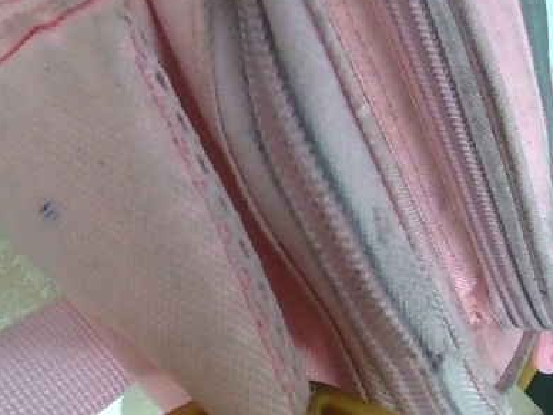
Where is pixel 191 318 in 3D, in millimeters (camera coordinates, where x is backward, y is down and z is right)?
(-68, 13, -10)

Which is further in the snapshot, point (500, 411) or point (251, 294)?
point (500, 411)

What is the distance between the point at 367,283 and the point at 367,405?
0.019 m

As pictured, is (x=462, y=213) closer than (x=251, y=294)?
No

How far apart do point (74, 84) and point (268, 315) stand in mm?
36

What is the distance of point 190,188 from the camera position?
6.5 centimetres

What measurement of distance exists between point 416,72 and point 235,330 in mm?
47

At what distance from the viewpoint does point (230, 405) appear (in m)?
0.069

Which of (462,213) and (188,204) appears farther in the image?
(462,213)

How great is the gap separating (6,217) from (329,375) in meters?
0.053

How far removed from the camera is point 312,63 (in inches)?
2.80

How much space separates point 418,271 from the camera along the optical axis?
0.276 ft

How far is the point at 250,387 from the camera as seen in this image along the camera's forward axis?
6.8 centimetres

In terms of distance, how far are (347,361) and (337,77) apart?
43mm

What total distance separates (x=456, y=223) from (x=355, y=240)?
28mm

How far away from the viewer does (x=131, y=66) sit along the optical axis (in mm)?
65

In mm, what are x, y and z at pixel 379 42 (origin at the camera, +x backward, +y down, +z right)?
(-83, -24, 15)

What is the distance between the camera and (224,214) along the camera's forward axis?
6.8 centimetres

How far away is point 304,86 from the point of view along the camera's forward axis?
7.1 centimetres

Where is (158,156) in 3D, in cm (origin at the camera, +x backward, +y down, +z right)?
(-6.5, -0.6, -1.4)

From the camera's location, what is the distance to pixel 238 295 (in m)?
0.067
